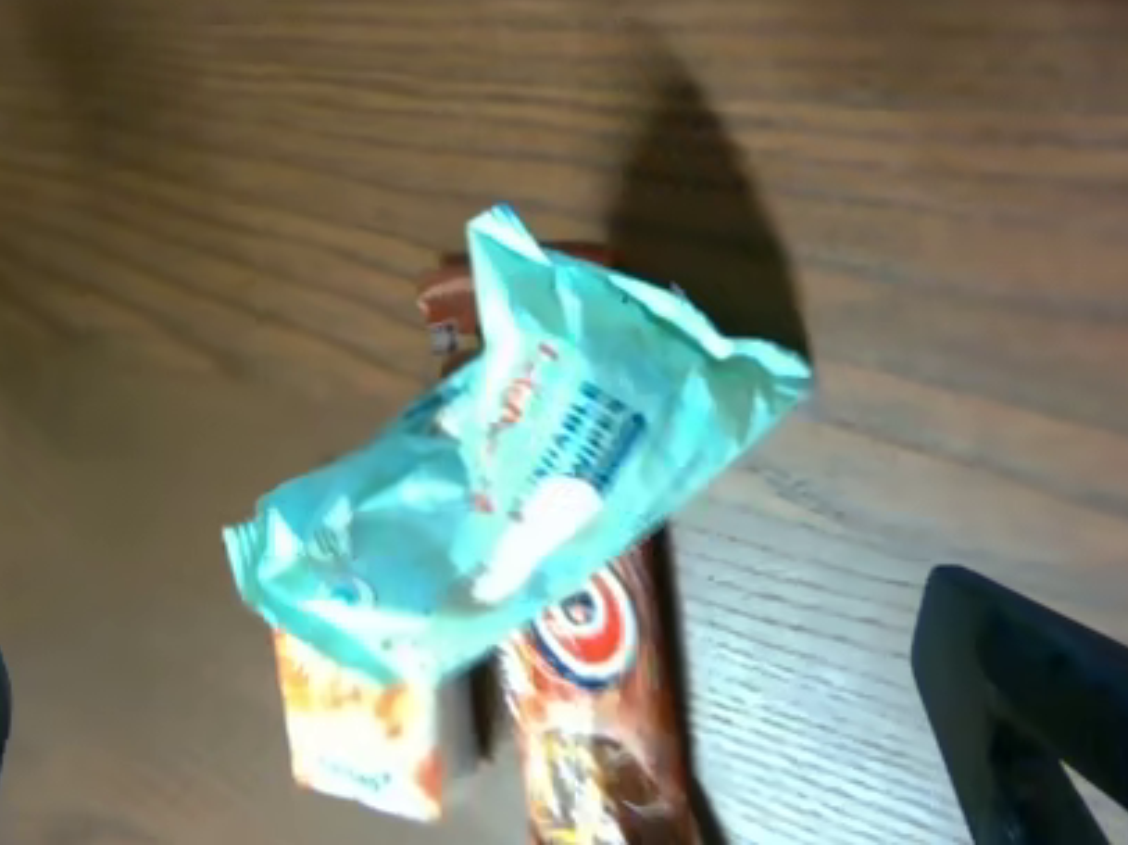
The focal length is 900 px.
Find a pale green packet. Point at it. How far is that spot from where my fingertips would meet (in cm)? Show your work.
Where the fingertips would meet: pixel (431, 672), depth: about 9.5 cm
Pale green packet: pixel (415, 548), depth: about 19.3 cm
Forward = object depth - fingertip depth = 19.3 - 9.5 = 9.8 cm
Right of the fingertips: about -0.4 cm
Down from the fingertips: about 1.0 cm
Distance = sqrt(forward^2 + right^2 + down^2) = sqrt(9.8^2 + (-0.4)^2 + 1.0^2) = 9.9 cm
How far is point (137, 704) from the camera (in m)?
0.337
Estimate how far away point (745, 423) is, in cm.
18.5
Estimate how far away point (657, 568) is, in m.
0.221
